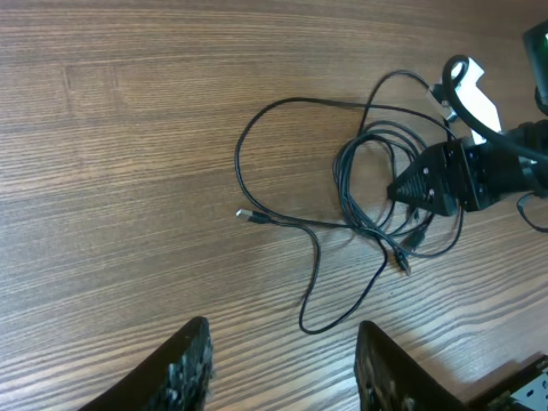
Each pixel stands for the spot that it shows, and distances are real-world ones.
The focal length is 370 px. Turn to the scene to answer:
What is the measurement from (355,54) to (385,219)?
0.643ft

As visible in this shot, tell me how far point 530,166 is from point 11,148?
1.342 feet

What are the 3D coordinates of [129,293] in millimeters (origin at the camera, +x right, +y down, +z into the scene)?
(-122, 75, 316)

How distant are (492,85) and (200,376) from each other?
1.945 ft

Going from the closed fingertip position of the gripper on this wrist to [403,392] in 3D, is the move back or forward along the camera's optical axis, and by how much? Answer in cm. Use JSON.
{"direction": "back", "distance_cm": 3.6}

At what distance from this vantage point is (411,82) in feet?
1.508

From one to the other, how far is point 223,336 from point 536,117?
1.878ft

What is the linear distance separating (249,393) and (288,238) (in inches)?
6.07

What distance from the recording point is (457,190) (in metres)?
0.322

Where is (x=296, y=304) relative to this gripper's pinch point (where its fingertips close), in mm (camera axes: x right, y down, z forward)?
(21, 67, 284)

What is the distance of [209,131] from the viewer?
1.152ft

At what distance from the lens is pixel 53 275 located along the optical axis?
0.967ft

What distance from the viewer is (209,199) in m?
0.348

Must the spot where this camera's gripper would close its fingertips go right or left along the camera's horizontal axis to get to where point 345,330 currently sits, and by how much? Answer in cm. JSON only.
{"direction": "right", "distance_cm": 7.6}

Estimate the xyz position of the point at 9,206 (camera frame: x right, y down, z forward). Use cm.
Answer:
(-20.0, 0.1, 28.6)

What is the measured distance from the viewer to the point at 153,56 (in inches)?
13.17

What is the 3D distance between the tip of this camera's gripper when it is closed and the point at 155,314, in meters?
0.259

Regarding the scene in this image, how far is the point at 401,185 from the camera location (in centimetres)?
37.6

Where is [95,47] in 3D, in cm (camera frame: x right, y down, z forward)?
(-15.0, -13.3, 31.6)

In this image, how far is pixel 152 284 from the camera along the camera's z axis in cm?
32.4

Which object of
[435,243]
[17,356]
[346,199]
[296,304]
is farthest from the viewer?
[435,243]

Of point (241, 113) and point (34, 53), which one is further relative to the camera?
point (241, 113)

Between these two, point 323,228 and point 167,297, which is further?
point 323,228

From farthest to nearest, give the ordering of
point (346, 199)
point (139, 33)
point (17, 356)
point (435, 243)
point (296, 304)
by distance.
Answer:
point (435, 243)
point (346, 199)
point (296, 304)
point (139, 33)
point (17, 356)

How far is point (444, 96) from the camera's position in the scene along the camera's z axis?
335 millimetres

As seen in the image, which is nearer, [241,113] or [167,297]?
[167,297]
